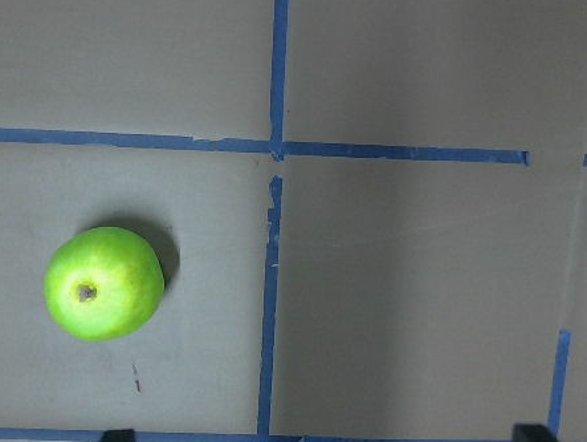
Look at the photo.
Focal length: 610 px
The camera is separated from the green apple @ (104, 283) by forty-one centimetres.
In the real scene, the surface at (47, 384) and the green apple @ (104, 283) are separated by fourteen centimetres, point to point.
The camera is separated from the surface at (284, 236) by forty-eight centimetres.
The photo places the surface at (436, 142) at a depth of forty-seven centimetres.
